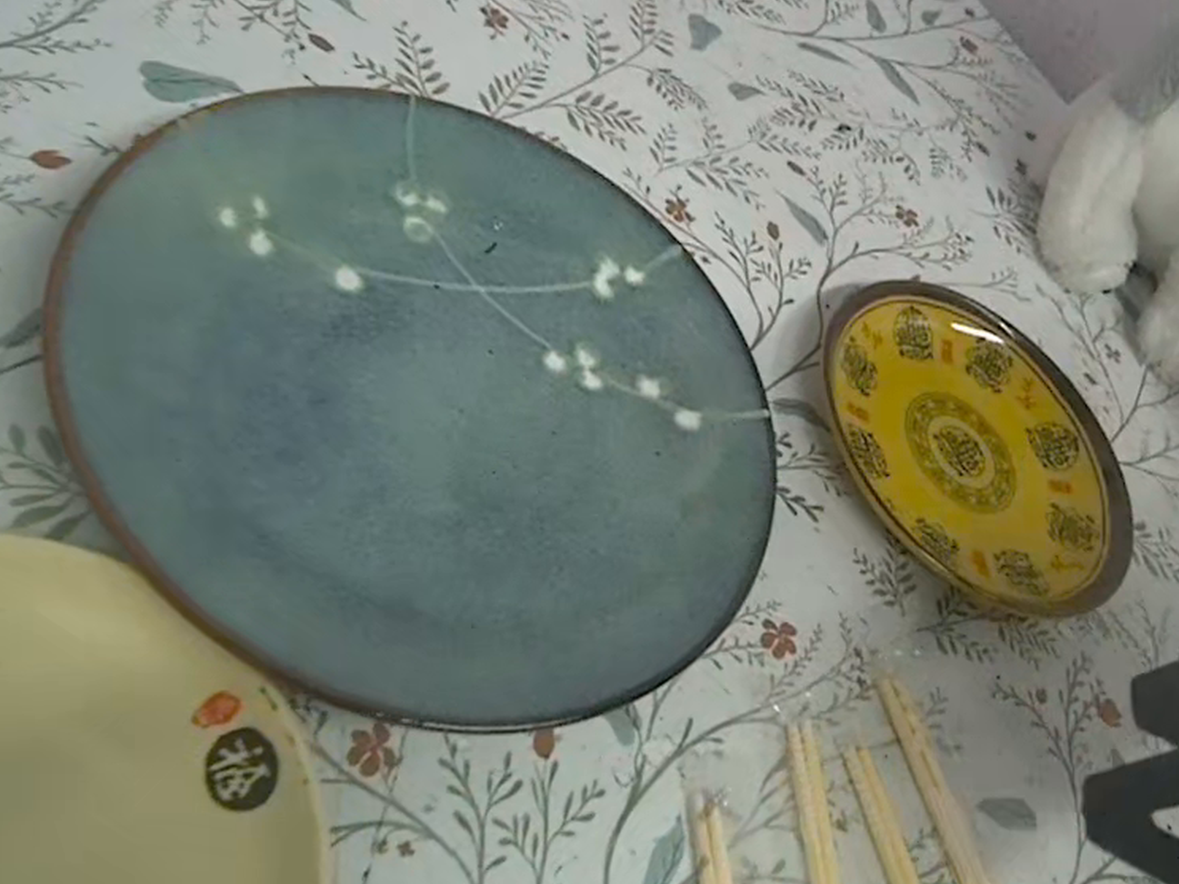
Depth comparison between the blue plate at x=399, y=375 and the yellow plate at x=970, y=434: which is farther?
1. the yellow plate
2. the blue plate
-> 1
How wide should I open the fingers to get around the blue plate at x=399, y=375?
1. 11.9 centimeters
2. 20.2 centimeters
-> 2
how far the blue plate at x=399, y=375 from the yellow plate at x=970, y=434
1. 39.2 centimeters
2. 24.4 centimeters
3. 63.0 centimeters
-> 2
